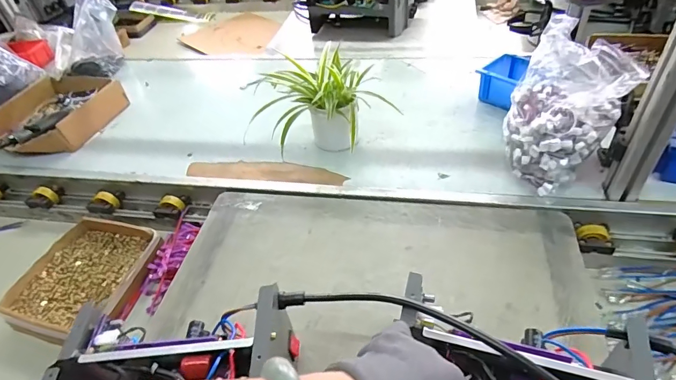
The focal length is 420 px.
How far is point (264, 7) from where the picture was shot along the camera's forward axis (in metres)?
1.632

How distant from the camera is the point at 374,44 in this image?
118.4 centimetres

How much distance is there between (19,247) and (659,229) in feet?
3.896

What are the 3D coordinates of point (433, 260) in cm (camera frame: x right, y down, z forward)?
(14.2, 10.5, 61.6)

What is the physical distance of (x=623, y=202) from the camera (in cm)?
65.1

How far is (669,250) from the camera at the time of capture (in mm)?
648

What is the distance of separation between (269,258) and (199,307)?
4.78 inches

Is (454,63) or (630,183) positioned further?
(454,63)

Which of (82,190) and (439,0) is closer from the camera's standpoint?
(82,190)

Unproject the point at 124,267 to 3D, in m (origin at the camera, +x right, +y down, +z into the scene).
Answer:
(-0.368, 0.133, 0.714)

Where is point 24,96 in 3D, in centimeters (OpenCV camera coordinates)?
(-75.5, -22.6, 100.1)

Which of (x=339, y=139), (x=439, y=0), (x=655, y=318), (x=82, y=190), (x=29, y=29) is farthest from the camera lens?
(x=439, y=0)

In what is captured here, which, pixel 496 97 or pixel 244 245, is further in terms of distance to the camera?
pixel 496 97

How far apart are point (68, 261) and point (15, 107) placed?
0.487m

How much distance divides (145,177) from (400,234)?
1.664ft

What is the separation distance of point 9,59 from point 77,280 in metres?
0.647

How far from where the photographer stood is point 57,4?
1.558m

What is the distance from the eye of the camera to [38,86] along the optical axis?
1039mm

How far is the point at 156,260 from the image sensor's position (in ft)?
2.401

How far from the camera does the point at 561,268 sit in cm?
58.5

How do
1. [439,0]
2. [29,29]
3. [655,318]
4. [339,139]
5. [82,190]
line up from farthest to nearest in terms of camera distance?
[439,0] → [29,29] → [82,190] → [339,139] → [655,318]

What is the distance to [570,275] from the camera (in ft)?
1.885

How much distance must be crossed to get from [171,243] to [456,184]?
20.45 inches
